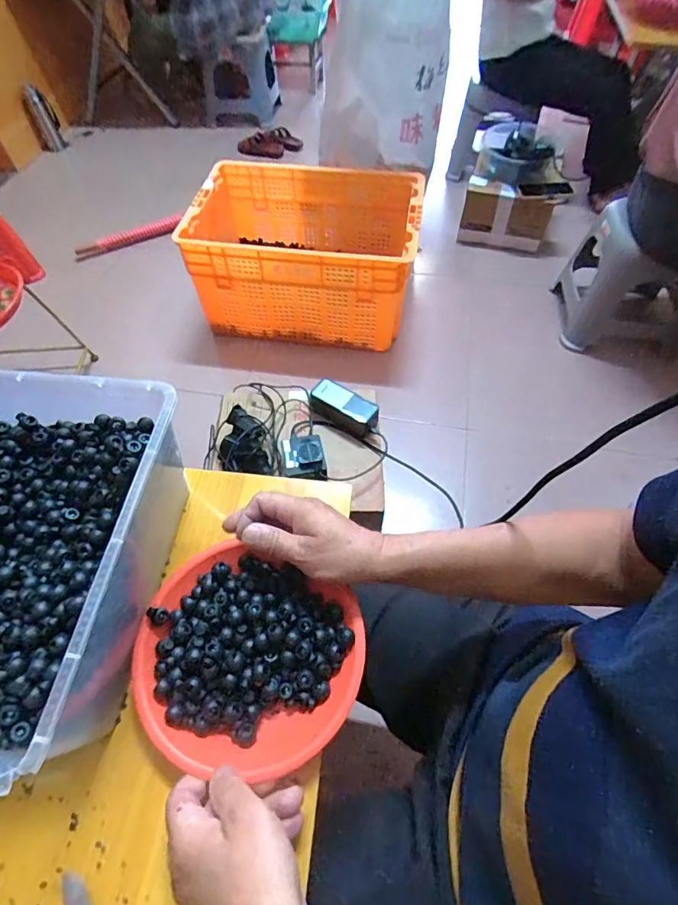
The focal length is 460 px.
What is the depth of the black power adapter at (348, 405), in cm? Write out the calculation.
Endpoints: (311, 390), (377, 428)
Physical span: about 14.6 cm
Span in pixels = sqrt((377 - 311)^2 + (428 - 390)^2) = 76 px
Distance = focal length * physical span / span in pixels = 460 * 14.6 / 76 = 88.4 cm
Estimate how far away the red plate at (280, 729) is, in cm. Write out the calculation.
Endpoints: (243, 545), (243, 780)
Physical span: about 20.3 cm
Span in pixels = 780 - 545 = 235 px
Distance = focal length * physical span / span in pixels = 460 * 20.3 / 235 = 39.7 cm
